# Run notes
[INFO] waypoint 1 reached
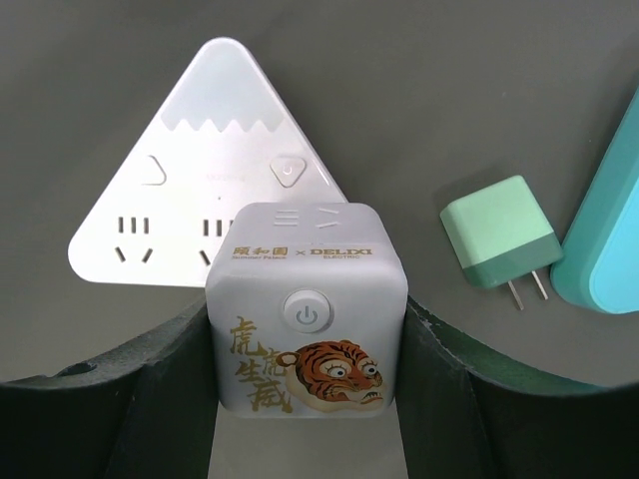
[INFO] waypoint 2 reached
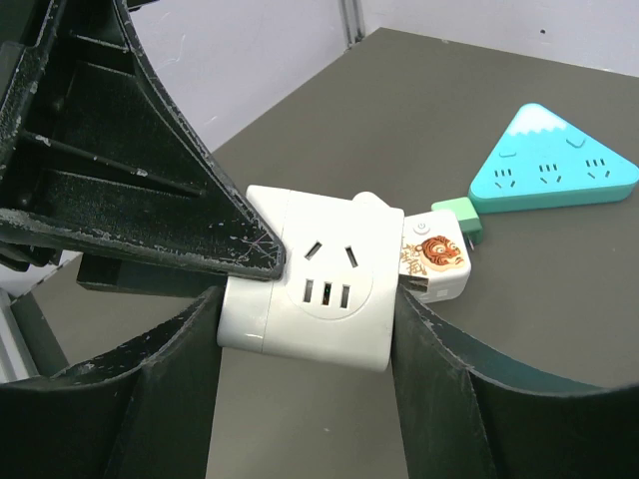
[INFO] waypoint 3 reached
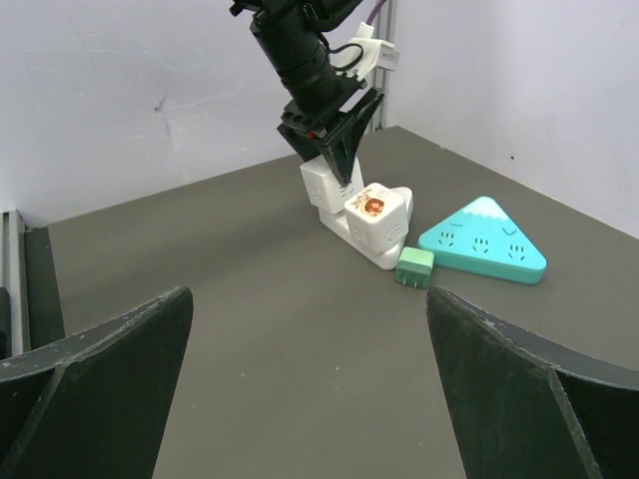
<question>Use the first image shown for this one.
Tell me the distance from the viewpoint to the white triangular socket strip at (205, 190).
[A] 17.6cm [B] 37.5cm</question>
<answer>A</answer>
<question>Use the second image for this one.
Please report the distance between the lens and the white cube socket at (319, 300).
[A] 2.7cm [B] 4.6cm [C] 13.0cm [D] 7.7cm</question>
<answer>C</answer>
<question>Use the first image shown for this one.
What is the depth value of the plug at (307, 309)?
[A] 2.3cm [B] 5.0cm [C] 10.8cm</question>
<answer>C</answer>
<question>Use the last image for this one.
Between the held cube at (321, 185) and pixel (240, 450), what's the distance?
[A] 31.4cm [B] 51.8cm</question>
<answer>A</answer>
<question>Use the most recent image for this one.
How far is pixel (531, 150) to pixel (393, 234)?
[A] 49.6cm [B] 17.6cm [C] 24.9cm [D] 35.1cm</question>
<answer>D</answer>
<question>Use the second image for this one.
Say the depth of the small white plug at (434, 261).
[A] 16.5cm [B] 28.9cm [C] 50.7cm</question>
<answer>B</answer>
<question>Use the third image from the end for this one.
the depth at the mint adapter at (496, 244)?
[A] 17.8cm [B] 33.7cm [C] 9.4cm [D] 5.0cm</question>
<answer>A</answer>
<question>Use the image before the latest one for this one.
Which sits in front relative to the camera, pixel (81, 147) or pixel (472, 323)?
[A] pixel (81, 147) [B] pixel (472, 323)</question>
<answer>A</answer>
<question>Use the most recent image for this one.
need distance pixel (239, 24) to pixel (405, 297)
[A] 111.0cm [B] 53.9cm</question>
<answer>B</answer>
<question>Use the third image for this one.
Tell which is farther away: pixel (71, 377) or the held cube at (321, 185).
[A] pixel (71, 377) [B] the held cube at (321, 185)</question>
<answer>B</answer>
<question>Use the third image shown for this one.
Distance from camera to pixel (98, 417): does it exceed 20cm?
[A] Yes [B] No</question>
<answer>B</answer>
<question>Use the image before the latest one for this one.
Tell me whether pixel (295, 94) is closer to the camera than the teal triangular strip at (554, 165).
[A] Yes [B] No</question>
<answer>B</answer>
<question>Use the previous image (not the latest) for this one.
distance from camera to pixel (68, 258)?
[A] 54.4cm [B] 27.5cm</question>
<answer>A</answer>
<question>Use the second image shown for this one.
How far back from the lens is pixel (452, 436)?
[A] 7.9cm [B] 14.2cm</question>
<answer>A</answer>
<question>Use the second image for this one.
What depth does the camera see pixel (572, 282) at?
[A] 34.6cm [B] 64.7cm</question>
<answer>A</answer>
